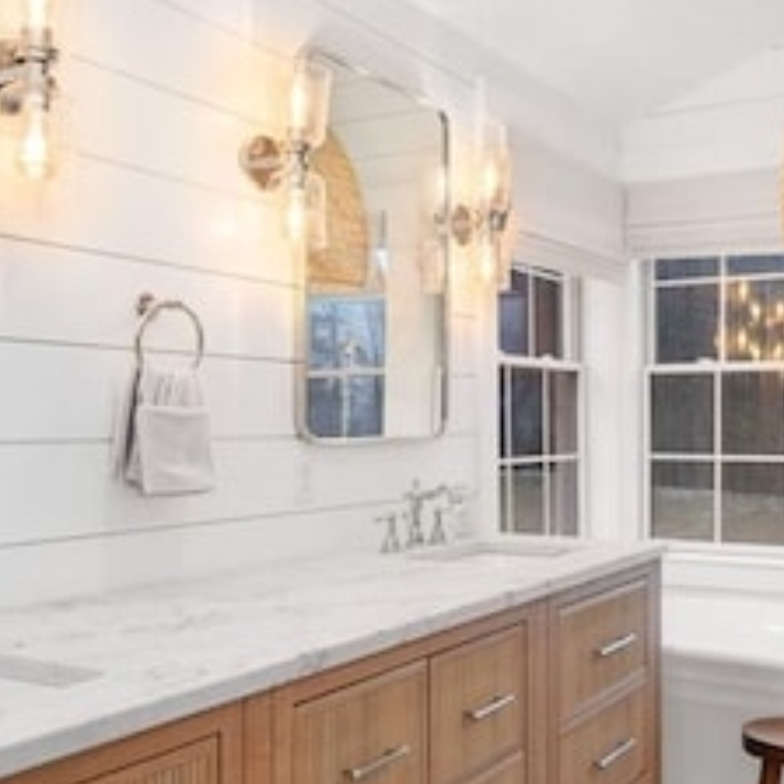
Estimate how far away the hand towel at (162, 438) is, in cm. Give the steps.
Opposite edges: (166, 366), (166, 496)
Actual size: about 24.3 cm
Apparent size = 496 - 366 = 130 px
Focal length: about 1120 px
Depth = focal length * actual size / apparent size = 1120 * 24.3 / 130 = 209.4 cm
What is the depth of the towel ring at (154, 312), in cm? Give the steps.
Opposite edges: (146, 290), (146, 370)
Actual size: about 15.3 cm
Apparent size = 370 - 290 = 80 px
Depth = focal length * actual size / apparent size = 1120 * 15.3 / 80 = 214.2 cm
